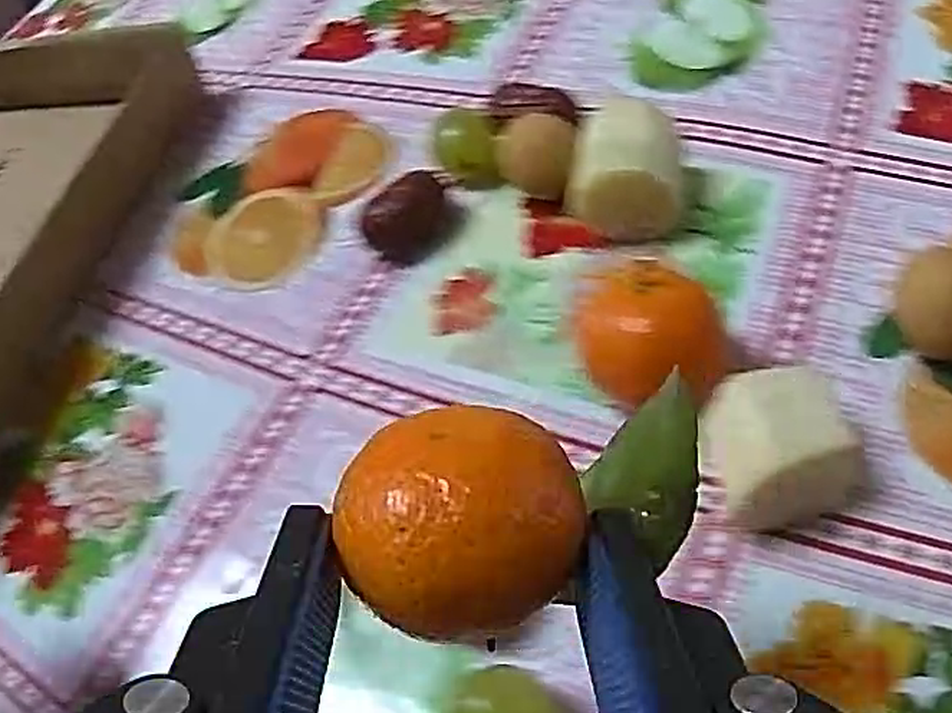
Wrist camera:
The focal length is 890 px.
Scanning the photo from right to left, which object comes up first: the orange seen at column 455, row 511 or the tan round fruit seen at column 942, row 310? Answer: The tan round fruit
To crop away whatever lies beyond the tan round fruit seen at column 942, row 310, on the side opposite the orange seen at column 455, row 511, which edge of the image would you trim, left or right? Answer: Right
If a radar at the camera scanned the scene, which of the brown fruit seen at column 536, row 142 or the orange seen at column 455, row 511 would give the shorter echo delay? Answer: The orange
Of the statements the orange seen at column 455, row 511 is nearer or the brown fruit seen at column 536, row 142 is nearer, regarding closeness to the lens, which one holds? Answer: The orange is nearer
